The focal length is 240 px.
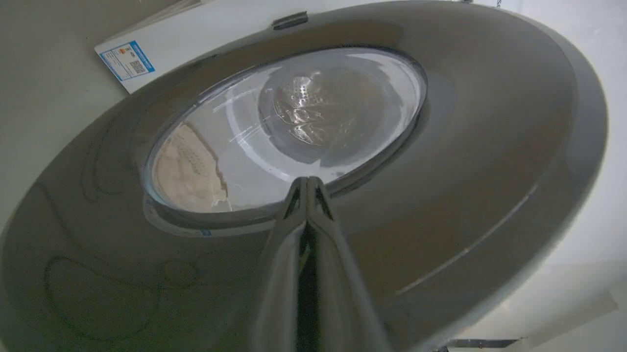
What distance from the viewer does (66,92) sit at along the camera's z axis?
453mm

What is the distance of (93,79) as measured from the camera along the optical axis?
1.656 ft

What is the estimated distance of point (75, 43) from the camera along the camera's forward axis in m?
0.470

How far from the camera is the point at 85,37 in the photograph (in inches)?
19.22

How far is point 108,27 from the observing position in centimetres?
53.5

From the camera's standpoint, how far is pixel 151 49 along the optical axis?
526mm

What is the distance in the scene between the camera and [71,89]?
18.25 inches

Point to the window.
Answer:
[294, 127]
